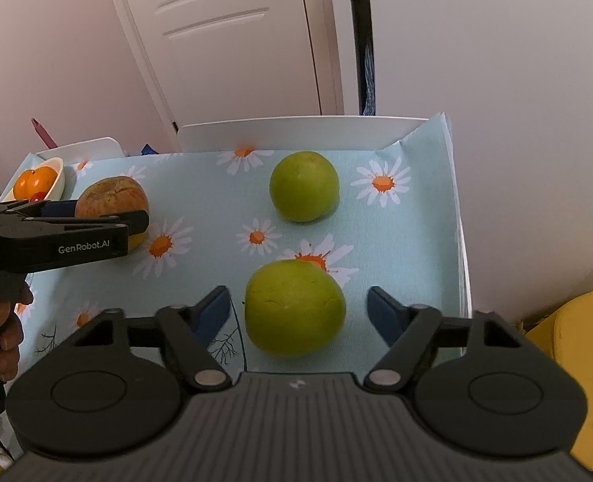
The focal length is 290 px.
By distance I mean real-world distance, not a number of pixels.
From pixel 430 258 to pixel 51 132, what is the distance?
3.984 ft

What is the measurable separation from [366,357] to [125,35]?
153.0 cm

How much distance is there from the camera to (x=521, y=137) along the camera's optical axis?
280mm

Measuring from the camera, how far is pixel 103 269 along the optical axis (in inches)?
9.51

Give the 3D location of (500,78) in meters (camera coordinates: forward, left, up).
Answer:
(0.233, -0.226, 0.174)

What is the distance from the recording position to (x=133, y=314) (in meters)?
0.208

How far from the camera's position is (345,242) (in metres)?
0.219

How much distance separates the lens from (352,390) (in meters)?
0.055

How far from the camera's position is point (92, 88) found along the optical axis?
89.1 cm

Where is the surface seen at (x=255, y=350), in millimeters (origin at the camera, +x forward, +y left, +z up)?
(181, 26, -71)

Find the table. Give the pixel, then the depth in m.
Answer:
[412, 231], 0.210 m

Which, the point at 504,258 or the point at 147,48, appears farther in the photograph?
the point at 147,48

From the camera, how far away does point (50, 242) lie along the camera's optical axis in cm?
11.7

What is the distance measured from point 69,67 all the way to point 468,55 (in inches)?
50.09

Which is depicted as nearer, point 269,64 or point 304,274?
point 304,274

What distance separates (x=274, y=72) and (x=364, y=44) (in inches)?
37.97

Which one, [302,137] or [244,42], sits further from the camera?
[244,42]

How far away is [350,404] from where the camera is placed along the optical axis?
5.1cm
